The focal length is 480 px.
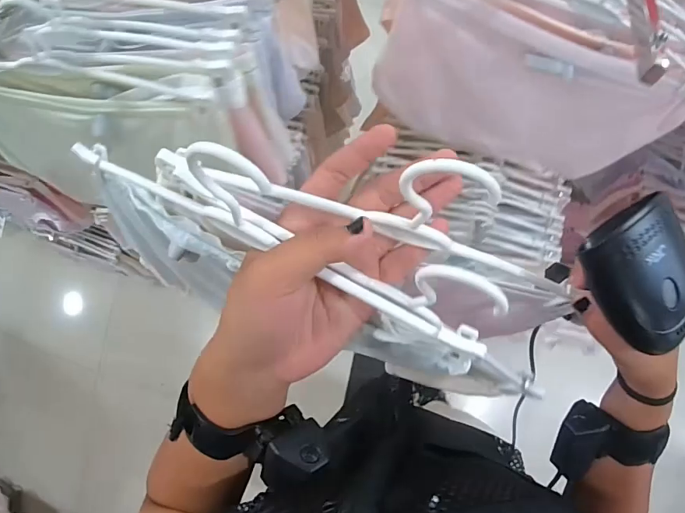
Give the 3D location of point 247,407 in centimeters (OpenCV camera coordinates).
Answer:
(-5.4, 8.4, 25.4)

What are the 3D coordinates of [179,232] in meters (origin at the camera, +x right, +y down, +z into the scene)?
(-0.100, -0.015, 0.281)

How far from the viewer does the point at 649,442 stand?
0.29m

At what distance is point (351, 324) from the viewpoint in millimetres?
245

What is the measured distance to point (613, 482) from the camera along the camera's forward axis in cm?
31.2

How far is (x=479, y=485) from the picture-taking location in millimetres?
264

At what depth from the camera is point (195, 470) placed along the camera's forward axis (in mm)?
300

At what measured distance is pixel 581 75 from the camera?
34.3 cm

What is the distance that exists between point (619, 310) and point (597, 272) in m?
0.03

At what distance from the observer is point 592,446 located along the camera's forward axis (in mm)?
307

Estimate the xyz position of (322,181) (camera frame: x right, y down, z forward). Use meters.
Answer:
(-0.010, -0.039, 0.246)

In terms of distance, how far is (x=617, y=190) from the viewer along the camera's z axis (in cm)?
70.2

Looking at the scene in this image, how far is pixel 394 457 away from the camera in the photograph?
29.7 centimetres
